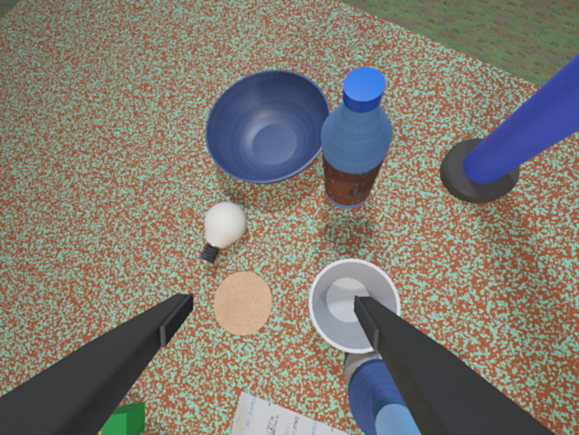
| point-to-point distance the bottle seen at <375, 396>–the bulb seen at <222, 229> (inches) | 9.5 |
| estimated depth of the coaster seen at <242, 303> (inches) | 13.9 |
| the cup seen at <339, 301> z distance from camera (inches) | 13.2 |
